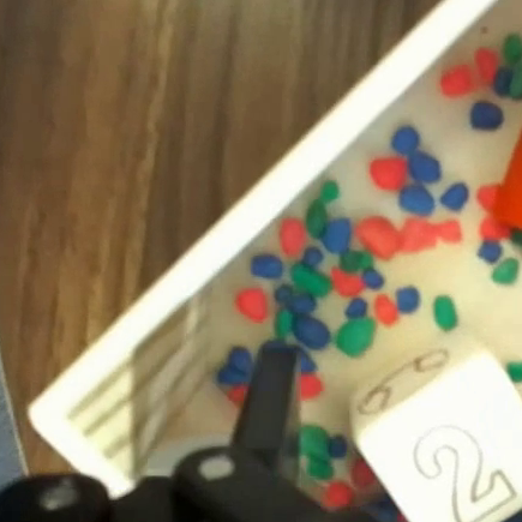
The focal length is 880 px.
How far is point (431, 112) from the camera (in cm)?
18.3
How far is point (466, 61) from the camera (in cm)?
18.0
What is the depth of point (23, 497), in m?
0.106
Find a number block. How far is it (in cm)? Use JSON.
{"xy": [451, 443], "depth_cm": 16.8}
